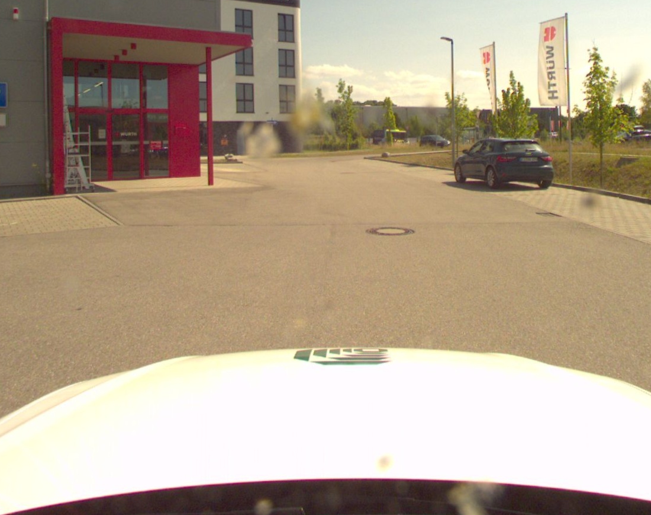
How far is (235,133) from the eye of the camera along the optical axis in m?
47.8

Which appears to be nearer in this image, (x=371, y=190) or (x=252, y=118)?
(x=371, y=190)

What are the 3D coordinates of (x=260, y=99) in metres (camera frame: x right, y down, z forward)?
(-5.66, -13.45, 48.55)

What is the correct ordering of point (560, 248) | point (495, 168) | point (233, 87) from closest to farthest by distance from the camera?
point (560, 248) < point (495, 168) < point (233, 87)

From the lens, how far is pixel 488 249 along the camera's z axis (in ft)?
25.2

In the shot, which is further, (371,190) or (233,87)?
(233,87)

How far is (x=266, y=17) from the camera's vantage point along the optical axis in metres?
47.5

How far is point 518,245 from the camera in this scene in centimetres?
781

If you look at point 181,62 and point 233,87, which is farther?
point 233,87

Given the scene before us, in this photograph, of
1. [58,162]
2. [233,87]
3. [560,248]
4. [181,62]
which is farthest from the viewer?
[233,87]

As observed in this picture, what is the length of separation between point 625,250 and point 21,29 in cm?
1401

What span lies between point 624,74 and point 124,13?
1737 cm

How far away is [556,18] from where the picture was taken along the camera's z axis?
939 inches

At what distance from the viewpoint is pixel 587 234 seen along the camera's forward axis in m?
8.52

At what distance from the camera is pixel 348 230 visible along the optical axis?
361 inches

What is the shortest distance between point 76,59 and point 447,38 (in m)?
15.9

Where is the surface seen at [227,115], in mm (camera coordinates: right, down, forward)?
(-8257, -11769, 47234)

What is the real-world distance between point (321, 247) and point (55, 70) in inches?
371

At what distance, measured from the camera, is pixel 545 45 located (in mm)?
24622

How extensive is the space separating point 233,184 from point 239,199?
4.03 m

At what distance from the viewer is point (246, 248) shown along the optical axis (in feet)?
25.6

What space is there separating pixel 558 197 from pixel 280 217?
22.3 feet

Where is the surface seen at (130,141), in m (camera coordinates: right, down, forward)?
(-7.85, -4.59, 22.77)
